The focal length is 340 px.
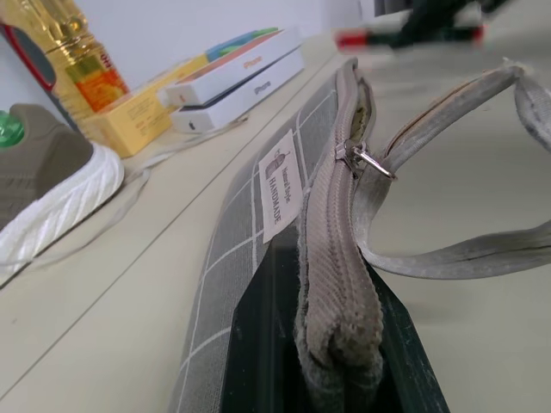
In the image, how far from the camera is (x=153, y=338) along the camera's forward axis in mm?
171

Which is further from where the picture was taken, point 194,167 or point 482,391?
point 194,167

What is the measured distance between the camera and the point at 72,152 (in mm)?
325

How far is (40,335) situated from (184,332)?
0.12 m

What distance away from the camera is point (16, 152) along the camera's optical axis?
28.9cm

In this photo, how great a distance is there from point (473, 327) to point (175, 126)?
414 millimetres

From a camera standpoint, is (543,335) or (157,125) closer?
(543,335)

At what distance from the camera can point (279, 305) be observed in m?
0.06

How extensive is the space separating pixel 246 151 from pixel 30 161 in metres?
0.19

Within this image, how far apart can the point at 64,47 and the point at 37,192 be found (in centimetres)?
27.0

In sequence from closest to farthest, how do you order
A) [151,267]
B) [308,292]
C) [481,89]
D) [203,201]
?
[308,292], [481,89], [151,267], [203,201]

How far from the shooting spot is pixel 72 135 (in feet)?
1.10

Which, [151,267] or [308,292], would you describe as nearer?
[308,292]

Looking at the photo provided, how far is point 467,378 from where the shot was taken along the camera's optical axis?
0.344ft

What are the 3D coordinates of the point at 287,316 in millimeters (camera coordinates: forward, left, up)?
(61, -2, -20)

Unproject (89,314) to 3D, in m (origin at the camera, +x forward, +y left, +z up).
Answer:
(0.210, 0.114, -0.067)

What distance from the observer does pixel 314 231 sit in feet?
0.22

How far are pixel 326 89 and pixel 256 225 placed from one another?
0.211 ft

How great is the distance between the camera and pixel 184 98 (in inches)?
16.75

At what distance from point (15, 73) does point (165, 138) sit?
28.0cm

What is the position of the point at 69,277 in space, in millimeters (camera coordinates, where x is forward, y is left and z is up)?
(255, 154, -54)

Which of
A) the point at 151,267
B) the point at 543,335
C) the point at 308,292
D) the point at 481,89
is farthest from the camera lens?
the point at 151,267

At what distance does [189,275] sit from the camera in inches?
7.96
